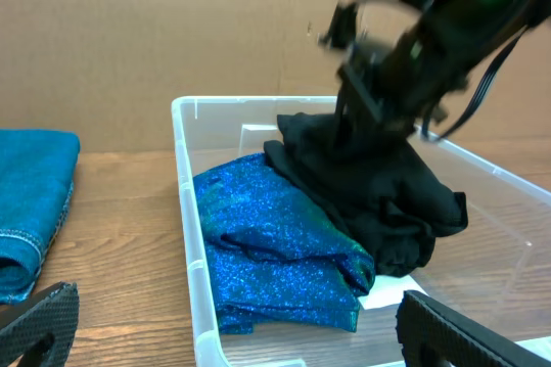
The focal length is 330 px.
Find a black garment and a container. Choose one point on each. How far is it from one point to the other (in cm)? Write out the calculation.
Black garment: pixel (374, 187), depth ≈ 31.0 cm
Container: pixel (491, 275), depth ≈ 30.9 cm
Difference across the image ≈ 13.8 cm
Depth difference = 31.0 - 30.9 = 0.1 cm
Straight-line distance = √(difference across the image² + depth difference²) = √(13.8² + 0.1²) = 13.8 cm
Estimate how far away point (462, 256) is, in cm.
33.2
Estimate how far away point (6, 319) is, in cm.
7.0
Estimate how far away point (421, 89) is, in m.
0.253
